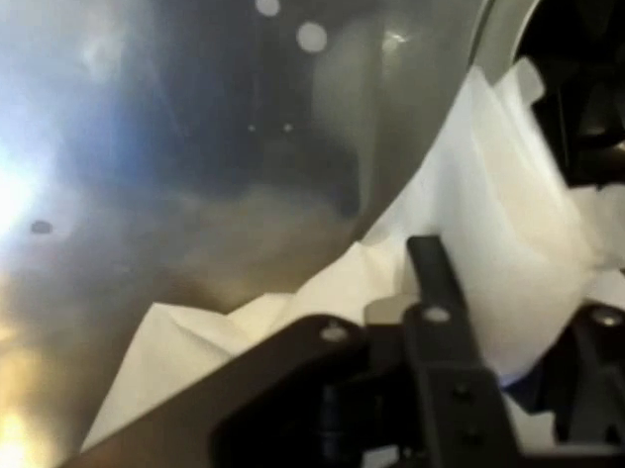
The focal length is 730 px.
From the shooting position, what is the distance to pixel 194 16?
0.555 feet

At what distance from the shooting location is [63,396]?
197 mm

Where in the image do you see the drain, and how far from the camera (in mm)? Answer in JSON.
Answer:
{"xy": [509, 0], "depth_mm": 182}

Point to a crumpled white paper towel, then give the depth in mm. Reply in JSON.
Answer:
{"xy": [519, 247], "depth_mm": 135}

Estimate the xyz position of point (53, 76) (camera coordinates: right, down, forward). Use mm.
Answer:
(-60, -37, 168)

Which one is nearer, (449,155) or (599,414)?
(599,414)

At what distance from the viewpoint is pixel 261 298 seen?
198 mm

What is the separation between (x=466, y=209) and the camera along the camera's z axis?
0.486 ft

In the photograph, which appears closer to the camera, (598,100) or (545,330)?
(545,330)

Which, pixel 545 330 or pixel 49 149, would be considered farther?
pixel 49 149

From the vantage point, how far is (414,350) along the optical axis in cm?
11.5

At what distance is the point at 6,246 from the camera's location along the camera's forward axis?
181mm

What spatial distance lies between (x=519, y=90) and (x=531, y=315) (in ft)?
0.154

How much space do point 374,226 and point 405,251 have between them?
1.8 centimetres

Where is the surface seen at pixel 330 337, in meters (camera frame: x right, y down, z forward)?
(0.003, 0.017, 0.118)

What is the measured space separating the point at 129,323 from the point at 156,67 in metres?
0.068

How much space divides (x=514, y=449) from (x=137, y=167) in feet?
0.399

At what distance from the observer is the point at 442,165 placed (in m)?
0.157

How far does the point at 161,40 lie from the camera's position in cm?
17.0
